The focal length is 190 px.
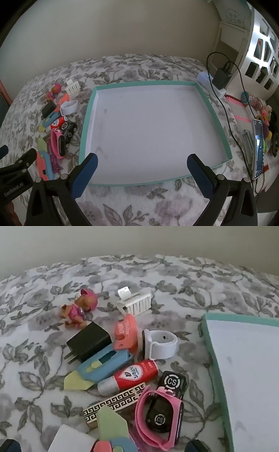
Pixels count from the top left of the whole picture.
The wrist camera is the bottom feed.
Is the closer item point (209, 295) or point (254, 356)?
point (254, 356)

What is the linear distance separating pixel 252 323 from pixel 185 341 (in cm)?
12.8

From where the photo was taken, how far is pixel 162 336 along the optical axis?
0.918 feet

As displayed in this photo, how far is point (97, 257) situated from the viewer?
52.5 centimetres

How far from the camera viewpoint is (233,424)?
0.193 meters

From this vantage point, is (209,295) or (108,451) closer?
(108,451)

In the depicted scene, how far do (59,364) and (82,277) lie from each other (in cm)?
26.4

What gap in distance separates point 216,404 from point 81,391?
0.565ft

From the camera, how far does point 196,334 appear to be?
0.967 ft

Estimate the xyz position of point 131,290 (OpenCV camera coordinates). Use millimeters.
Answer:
(-12, -99, 382)

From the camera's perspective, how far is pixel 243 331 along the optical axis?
294 mm

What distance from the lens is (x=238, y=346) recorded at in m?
0.273

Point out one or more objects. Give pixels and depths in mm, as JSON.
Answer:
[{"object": "black charger", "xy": [90, 341], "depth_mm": 254}, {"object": "pink watch", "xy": [160, 418], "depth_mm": 190}, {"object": "pink toy dog", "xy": [76, 312], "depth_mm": 312}, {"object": "red tube", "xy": [129, 376], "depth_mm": 224}]

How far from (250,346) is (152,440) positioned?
8.41 inches

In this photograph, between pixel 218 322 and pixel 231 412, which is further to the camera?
pixel 218 322

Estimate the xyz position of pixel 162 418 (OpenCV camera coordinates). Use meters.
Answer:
(0.026, 0.081, 0.190)

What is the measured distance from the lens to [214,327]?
0.964ft

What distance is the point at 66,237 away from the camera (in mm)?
514
